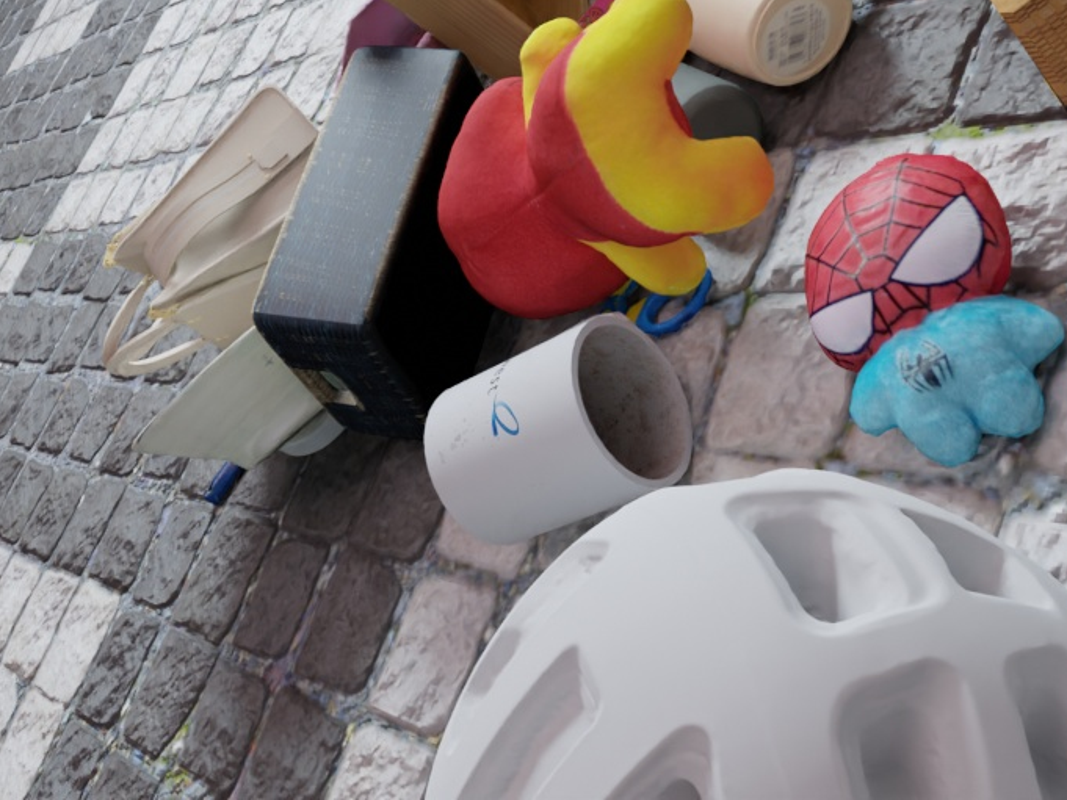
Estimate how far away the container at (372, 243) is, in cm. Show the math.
Edge pixels: (464, 57), (337, 417)
Real size ≈ 21.8 cm
Apparent size = √((464 − 337)² + (417 − 57)²) = 382 px
Focal length ≈ 1440 px
Depth = focal length × real size / apparent size = 1440 × 21.8 / 382 = 82.2 cm
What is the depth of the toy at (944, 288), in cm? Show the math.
Edge pixels: (882, 159), (1021, 438)
Real size ≈ 12.4 cm
Apparent size = √((1021 − 882)² + (438 − 159)²) = 312 px
Depth = focal length × real size / apparent size = 1440 × 12.4 / 312 = 57.2 cm
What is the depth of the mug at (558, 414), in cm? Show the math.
Edge pixels: (432, 487), (682, 382)
Real size ≈ 13.1 cm
Apparent size = √((682 − 432)² + (487 − 382)²) = 271 px
Depth = focal length × real size / apparent size = 1440 × 13.1 / 271 = 69.6 cm
